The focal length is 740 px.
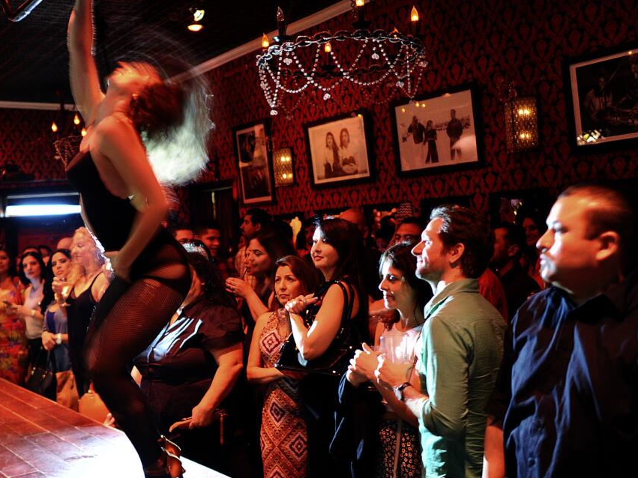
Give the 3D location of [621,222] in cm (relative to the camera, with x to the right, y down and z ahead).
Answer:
(58, -3, 147)

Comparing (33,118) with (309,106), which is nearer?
(309,106)

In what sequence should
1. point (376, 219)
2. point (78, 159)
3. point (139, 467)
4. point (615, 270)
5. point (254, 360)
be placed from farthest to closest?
point (376, 219) → point (254, 360) → point (139, 467) → point (78, 159) → point (615, 270)

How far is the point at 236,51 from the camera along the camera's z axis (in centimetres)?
855

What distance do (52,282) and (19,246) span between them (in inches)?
180

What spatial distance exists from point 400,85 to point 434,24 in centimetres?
57

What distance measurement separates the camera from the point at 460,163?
20.2 feet

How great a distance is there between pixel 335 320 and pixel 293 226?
523cm

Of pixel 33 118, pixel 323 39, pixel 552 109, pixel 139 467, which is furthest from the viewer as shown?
pixel 33 118

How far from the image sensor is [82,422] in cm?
313

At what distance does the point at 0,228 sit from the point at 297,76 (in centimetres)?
496

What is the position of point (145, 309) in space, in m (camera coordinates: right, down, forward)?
(-0.44, 0.18, 1.86)

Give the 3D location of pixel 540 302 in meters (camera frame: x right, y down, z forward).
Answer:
(0.47, 0.14, 1.62)

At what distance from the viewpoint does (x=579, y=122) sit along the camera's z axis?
5.34 m

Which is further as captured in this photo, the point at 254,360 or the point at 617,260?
the point at 254,360

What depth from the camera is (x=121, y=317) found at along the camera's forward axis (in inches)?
72.8

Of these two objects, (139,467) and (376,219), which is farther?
(376,219)

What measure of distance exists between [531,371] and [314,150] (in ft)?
20.6

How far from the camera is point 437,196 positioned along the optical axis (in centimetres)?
642

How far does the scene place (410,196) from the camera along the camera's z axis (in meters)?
6.68

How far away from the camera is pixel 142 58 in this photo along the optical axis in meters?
2.16

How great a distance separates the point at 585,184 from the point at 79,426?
2.35m

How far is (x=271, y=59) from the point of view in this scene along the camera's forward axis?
493 cm
